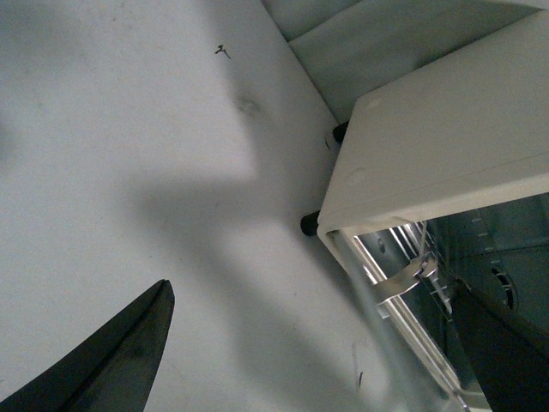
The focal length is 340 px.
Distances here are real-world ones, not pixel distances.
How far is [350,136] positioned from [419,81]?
78mm

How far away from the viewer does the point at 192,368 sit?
0.592 feet

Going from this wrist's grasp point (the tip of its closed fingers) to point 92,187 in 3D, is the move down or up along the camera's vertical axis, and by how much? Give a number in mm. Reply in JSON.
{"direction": "up", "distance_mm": 33}

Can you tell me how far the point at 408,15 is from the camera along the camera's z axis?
0.970ft

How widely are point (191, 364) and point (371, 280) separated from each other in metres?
0.16

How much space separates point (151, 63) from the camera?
217 mm

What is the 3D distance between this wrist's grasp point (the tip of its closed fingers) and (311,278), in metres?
0.19

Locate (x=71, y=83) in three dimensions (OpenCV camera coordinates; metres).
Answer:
(-0.102, -0.064, 0.171)

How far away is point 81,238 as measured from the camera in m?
0.15

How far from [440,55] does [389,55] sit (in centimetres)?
4.5

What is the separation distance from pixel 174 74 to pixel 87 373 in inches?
8.21

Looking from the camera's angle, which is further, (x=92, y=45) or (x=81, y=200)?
(x=92, y=45)

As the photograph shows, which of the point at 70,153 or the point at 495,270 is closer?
the point at 70,153

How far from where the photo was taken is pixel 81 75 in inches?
6.93

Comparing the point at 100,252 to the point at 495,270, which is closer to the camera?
the point at 100,252

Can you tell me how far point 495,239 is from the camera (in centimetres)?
48.3

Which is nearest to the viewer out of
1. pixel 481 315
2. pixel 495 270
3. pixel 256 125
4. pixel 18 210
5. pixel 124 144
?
pixel 481 315

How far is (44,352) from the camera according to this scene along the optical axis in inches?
5.22

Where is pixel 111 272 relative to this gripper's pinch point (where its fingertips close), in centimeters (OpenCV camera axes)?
(-8.6, 0.8, 6.0)

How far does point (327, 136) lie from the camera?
0.38m

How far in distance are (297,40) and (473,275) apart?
404 millimetres

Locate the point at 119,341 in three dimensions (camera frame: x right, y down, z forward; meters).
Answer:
(-0.033, 0.028, 0.074)

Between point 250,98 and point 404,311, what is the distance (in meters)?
0.22

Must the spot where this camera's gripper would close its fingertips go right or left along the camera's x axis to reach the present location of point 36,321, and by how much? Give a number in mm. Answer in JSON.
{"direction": "left", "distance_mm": 103}

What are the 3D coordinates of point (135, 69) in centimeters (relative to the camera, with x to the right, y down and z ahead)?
(-8.4, -8.6, 20.6)

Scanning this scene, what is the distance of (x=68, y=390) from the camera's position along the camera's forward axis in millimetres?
62

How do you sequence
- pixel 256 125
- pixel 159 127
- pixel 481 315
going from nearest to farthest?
pixel 481 315, pixel 159 127, pixel 256 125
